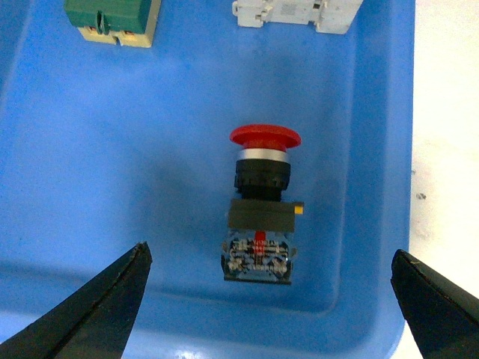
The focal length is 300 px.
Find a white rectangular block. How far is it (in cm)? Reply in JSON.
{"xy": [296, 11], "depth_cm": 18.9}
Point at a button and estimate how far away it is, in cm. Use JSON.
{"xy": [262, 210], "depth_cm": 14.4}
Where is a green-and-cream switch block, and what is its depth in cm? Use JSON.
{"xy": [113, 15], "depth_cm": 16.7}
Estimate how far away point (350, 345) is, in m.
0.14
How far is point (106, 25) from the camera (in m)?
0.17
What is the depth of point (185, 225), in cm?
17.4
